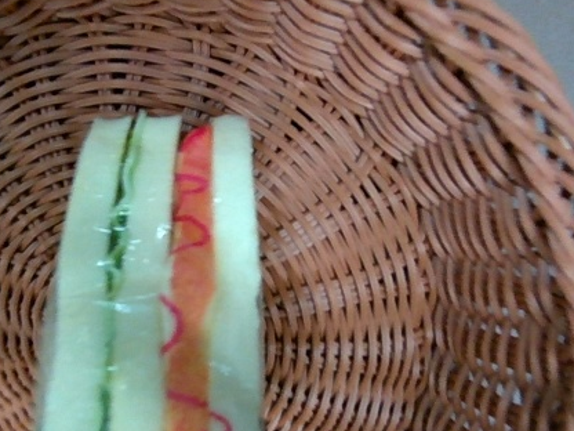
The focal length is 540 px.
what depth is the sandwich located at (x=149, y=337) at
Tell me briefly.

The depth is 12 cm.

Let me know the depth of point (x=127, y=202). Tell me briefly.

Around 13 cm.

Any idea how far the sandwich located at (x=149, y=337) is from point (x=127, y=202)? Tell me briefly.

Looks like 3 cm.

